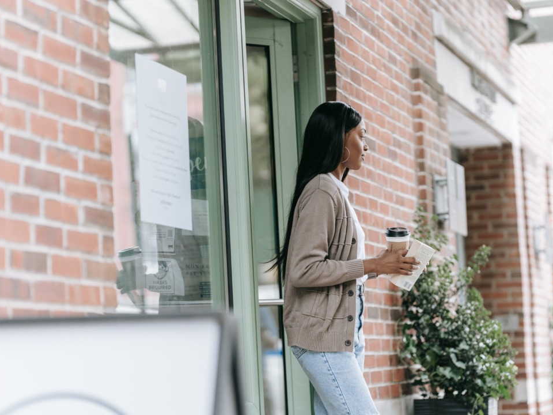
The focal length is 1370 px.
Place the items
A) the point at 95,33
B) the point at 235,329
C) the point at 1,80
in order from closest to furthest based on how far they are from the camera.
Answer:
the point at 235,329 → the point at 1,80 → the point at 95,33

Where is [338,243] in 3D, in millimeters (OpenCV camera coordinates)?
(225, 131, 4989)

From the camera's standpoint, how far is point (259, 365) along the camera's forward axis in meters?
5.79

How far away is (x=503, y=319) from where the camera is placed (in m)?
12.8

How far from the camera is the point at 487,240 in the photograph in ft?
43.5

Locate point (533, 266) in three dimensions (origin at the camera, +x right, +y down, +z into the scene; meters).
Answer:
(2.51, 0.58, 13.40)

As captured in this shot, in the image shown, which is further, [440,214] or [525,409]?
[525,409]

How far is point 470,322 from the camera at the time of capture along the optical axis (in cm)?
853

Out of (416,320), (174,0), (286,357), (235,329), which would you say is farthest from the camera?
(416,320)

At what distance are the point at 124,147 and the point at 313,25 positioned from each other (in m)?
3.00

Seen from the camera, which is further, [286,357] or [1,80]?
[286,357]

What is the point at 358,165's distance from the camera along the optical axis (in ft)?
17.4

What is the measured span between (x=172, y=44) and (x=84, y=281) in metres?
1.60

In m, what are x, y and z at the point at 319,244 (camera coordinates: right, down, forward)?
(0.15, 0.13, 4.78)

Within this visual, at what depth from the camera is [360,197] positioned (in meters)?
7.59

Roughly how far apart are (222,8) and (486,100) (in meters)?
6.65

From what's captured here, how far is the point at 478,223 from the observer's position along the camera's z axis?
1327 cm

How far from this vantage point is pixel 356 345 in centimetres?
504

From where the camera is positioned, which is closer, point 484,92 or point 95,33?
point 95,33

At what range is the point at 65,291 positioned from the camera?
375 cm

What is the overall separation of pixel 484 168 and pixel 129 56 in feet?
29.9

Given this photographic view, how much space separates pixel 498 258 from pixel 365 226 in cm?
569

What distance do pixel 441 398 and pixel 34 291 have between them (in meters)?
5.03
